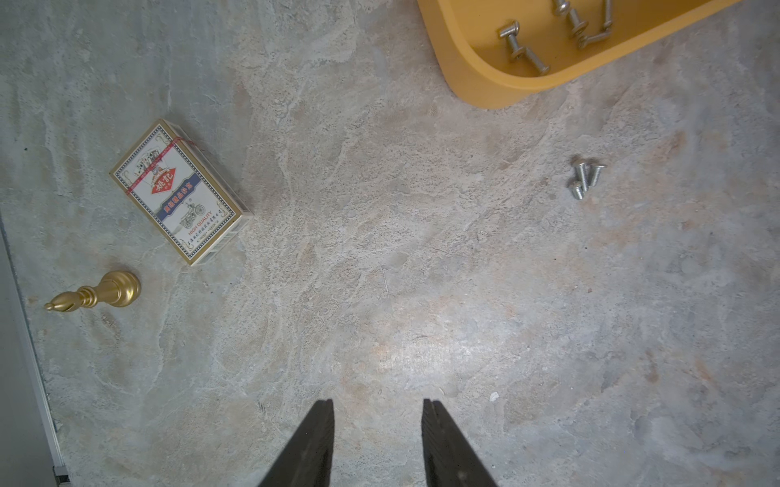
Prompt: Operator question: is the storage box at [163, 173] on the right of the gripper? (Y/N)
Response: N

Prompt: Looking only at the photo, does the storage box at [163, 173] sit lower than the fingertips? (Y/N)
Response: N

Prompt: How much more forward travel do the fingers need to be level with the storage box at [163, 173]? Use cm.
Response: 14.1

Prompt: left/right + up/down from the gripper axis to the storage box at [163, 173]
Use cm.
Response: left 16.0, up 4.6

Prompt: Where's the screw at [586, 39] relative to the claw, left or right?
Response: right

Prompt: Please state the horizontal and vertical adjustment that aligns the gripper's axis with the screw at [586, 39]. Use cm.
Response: right 14.4, up 12.6

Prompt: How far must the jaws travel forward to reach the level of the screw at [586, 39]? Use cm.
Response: 17.2

